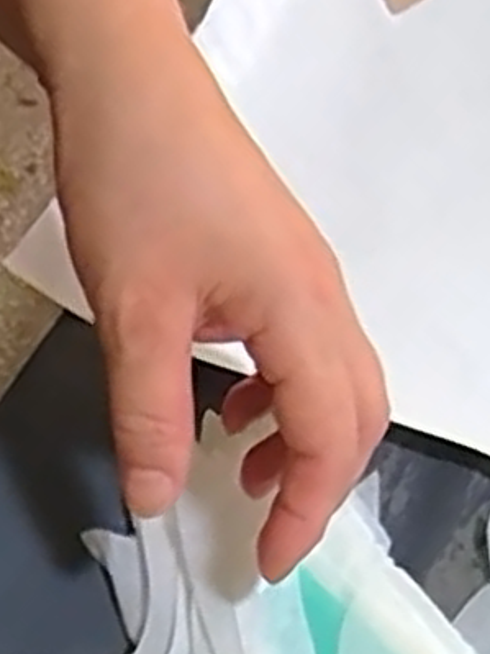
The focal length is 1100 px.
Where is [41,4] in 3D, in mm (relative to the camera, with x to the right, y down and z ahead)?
(-54, -84, 306)

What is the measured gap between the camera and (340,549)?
36.4 cm

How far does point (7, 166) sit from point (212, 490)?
1.268 metres

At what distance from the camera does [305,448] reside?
11.98 inches

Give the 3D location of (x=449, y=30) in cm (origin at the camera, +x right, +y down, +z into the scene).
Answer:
(9.5, -13.6, 54.3)

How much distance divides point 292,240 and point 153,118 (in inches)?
1.88

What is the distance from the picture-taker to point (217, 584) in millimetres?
354

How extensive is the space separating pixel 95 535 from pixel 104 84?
0.168 meters

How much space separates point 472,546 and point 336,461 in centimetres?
11.0

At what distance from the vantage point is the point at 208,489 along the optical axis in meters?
0.384

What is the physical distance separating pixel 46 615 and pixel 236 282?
0.155m

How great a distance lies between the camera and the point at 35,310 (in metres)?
1.401

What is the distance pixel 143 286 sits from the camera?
0.291m

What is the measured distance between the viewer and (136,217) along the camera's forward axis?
0.289 metres

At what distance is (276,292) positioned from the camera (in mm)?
297

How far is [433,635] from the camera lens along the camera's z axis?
13.58 inches

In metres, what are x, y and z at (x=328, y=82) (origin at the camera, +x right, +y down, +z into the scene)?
(0.038, -0.109, 0.526)

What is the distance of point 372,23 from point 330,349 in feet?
0.930
